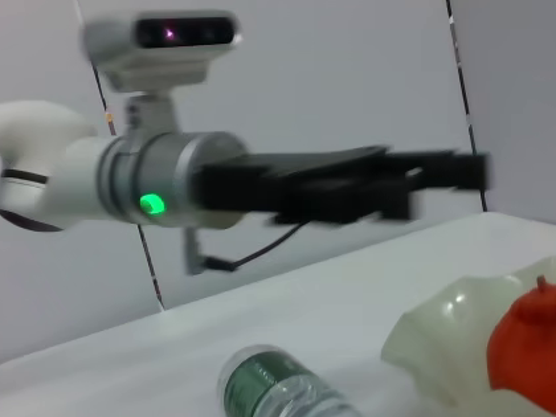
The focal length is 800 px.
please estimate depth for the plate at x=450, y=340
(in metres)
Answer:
roughly 0.536m
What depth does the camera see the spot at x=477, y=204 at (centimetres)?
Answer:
roughly 96.7cm
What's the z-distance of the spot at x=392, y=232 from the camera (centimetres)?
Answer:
roughly 95.4cm
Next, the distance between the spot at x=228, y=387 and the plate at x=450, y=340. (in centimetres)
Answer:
roughly 15.2cm
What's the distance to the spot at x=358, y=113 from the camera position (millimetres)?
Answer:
roughly 915mm
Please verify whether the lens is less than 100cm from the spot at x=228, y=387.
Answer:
yep
